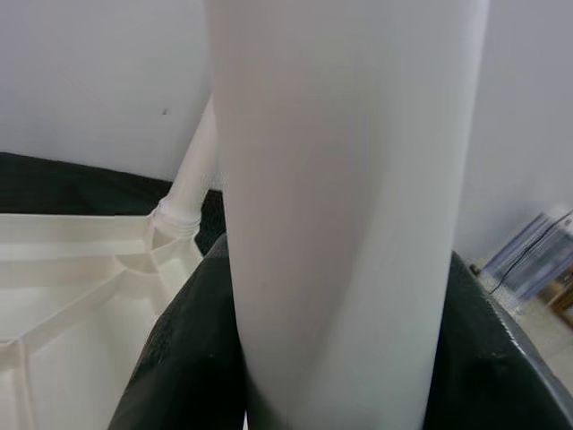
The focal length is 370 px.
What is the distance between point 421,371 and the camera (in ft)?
0.193

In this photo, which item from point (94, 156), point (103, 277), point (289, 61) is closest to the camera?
point (289, 61)

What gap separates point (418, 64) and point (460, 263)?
4.0 centimetres

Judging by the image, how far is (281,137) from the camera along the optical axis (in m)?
0.057

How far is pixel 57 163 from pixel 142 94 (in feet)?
0.431

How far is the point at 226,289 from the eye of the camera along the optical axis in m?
0.065

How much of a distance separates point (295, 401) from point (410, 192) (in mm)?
38

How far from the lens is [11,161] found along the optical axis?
39.9cm

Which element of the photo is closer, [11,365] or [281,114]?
[281,114]

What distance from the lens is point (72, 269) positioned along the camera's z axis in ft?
1.129

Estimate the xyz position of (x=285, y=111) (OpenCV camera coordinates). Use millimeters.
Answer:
(-1, -15, 56)

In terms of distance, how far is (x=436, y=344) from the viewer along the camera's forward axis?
6.0 cm

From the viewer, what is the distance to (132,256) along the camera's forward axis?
37.1 centimetres

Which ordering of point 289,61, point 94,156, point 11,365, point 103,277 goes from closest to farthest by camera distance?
point 289,61
point 11,365
point 103,277
point 94,156

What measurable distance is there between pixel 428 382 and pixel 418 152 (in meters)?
0.038

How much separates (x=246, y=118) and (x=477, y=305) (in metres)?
0.050

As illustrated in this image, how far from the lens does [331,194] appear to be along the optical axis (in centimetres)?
5.8

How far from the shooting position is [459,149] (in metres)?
0.061

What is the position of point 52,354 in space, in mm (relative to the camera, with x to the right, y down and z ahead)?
(-187, 110, 278)

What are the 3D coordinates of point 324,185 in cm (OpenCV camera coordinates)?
(0.5, -0.4, 5.8)

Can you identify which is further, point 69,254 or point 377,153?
point 69,254

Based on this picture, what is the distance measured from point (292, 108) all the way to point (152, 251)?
0.372 metres

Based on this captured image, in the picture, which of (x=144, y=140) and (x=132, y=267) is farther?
(x=144, y=140)
